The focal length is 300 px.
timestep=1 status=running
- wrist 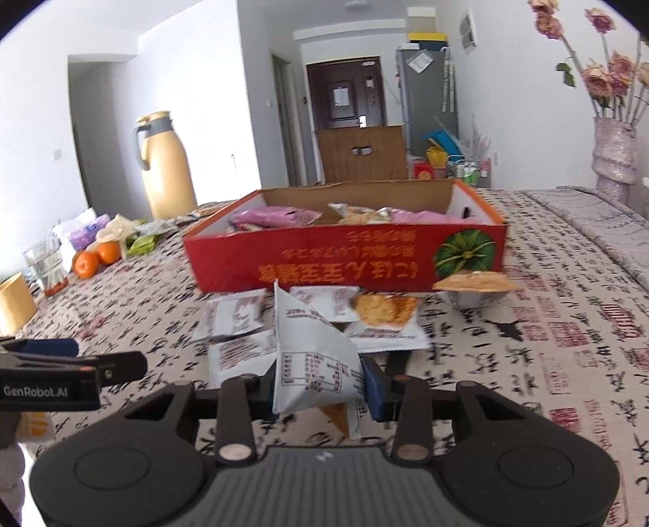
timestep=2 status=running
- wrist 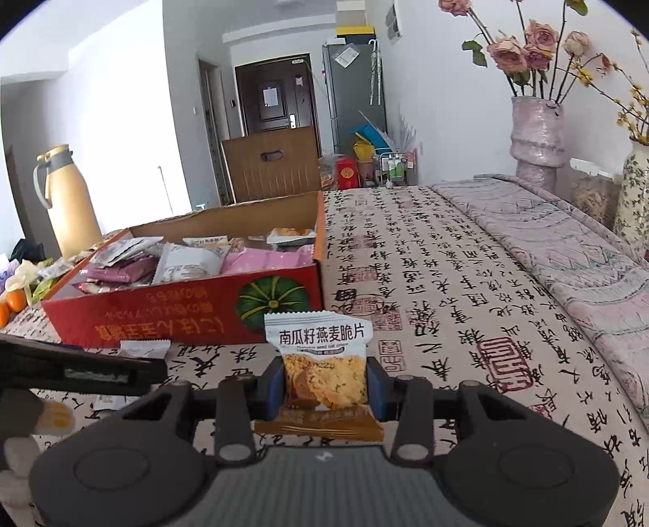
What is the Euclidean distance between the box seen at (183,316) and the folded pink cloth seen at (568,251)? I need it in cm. 46.8 cm
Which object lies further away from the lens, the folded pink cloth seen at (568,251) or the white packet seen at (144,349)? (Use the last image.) the folded pink cloth
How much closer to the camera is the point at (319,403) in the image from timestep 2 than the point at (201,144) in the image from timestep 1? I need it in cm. 251.8 cm
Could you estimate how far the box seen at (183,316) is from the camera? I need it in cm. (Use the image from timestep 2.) 23.3 cm
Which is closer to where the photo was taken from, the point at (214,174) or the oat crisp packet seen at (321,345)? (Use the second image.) the oat crisp packet seen at (321,345)
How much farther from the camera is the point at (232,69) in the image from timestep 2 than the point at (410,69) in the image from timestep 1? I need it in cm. 130.1 cm
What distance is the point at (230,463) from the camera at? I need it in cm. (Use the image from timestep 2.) 5.2 cm
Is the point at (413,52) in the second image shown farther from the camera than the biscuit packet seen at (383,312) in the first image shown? yes
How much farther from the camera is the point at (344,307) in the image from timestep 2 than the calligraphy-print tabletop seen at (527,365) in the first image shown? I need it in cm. 10.8 cm
